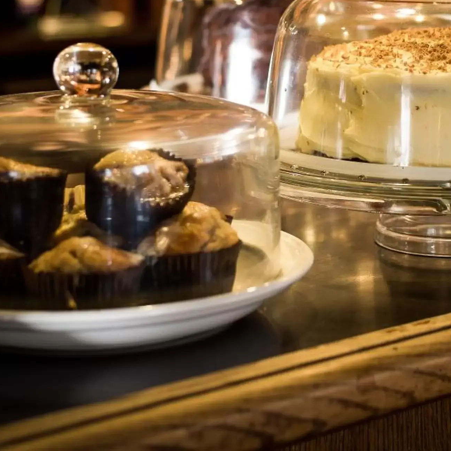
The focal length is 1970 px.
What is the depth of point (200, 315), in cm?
132.5
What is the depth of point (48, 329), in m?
1.295
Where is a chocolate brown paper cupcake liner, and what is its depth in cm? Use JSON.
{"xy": [83, 289], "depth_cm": 130.7}
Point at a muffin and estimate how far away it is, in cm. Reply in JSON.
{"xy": [84, 275], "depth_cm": 130.5}
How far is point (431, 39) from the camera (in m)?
1.555
